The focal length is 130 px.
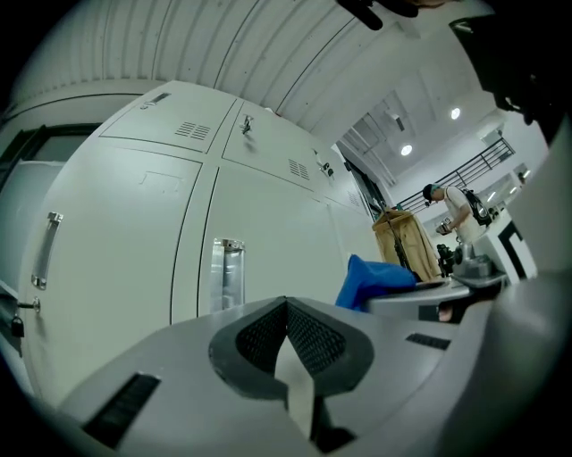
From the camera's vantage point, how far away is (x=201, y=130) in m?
0.240

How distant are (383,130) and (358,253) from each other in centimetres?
552.6

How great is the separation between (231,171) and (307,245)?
0.210 metres

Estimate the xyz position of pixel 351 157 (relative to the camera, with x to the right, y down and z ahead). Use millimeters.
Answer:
(2331, -2535, 4158)

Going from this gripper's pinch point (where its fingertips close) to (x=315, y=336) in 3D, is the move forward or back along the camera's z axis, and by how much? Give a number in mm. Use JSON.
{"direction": "back", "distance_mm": 46}

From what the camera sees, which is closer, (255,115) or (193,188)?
(193,188)

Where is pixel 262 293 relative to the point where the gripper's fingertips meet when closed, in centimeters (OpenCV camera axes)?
(-4.1, 3.8, 7.0)

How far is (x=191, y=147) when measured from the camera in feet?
0.690

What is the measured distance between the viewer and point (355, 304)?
11.4 cm

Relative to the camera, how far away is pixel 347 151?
393.9 cm

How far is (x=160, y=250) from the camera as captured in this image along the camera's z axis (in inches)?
5.13

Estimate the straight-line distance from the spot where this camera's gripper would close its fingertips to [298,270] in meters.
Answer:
0.123

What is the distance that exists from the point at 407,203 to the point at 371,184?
7.285 feet

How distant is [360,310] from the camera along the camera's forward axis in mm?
118

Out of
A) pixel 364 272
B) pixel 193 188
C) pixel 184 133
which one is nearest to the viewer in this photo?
pixel 364 272

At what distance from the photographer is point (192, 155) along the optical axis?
0.674 ft

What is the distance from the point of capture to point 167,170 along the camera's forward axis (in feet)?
0.555

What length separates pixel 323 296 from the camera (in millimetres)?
235

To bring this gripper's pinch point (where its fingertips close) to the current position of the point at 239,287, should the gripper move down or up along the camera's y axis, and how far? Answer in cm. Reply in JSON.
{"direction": "down", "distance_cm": 2.6}

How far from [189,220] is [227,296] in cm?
11.6

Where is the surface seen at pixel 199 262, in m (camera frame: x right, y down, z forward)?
(-0.110, 0.043, 0.153)

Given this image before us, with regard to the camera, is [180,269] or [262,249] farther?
[262,249]

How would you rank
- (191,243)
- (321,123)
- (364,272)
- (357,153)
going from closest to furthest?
(364,272), (191,243), (321,123), (357,153)

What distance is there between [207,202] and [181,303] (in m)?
0.147

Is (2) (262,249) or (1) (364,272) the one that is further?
(2) (262,249)

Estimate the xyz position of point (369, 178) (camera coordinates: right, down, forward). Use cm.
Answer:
(364.4, -222.4, 510.4)
